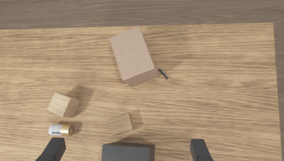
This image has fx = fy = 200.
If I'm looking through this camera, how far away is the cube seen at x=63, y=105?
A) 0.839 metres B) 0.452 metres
B

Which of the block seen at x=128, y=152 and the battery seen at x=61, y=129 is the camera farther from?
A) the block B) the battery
B

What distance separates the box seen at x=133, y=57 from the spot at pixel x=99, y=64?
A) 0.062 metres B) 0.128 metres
B

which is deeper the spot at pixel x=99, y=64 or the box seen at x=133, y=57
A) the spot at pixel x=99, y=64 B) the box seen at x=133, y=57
A

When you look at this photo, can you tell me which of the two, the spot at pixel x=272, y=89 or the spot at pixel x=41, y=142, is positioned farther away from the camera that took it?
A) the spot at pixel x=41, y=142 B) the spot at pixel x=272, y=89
A

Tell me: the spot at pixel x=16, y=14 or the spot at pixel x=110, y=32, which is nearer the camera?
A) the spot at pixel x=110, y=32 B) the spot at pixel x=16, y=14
A

